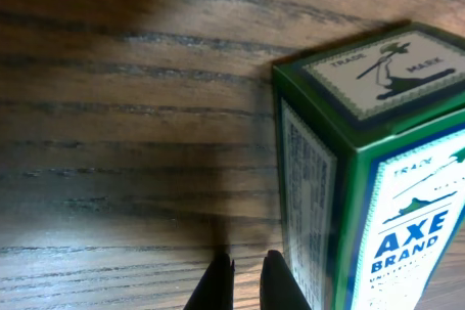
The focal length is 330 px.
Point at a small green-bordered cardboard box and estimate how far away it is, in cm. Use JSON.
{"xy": [402, 104], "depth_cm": 4.7}
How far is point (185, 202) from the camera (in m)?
0.074
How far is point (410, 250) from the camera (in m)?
0.067
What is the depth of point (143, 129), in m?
0.059
